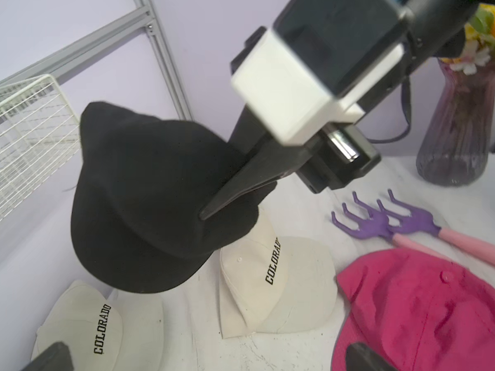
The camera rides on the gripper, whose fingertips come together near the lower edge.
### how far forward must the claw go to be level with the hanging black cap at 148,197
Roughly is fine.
11 centimeters

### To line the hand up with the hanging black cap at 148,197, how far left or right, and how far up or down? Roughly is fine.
left: 4 centimeters, up: 0 centimeters

